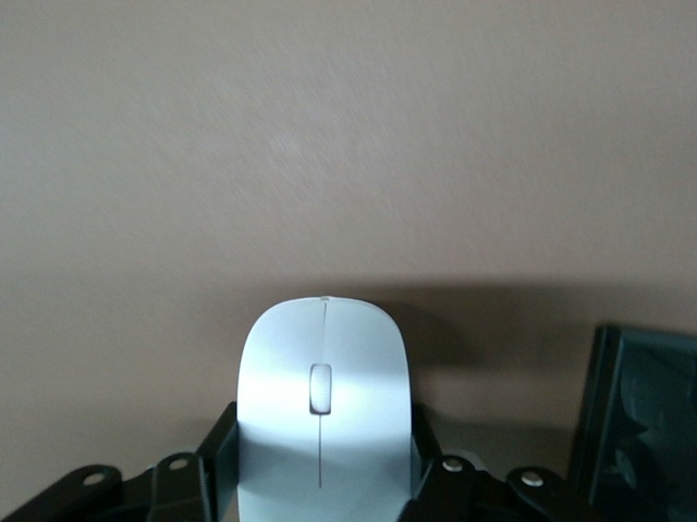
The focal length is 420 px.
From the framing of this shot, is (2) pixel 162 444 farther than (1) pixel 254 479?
Yes

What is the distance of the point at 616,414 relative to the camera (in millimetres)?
141

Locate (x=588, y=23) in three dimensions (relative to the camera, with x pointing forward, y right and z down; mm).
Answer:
(138, 78, -80)

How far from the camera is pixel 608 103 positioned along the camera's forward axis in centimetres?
14.0

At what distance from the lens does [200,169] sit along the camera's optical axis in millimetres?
154

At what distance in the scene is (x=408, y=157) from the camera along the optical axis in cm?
14.7

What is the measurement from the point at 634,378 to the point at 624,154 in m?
0.076

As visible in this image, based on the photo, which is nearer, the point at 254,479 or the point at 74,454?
the point at 254,479

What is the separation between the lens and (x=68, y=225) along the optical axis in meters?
0.161

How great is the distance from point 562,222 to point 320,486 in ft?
0.390

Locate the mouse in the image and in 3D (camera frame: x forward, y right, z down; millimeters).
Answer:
[322, 408], at (134, -9, 45)

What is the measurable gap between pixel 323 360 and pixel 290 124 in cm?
8.3

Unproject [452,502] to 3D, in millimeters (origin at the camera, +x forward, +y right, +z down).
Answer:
(94, 23, 54)

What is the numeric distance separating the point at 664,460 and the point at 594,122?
0.383 ft

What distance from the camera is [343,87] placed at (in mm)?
147

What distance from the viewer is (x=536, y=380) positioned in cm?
15.1

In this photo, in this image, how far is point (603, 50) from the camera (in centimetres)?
13.8
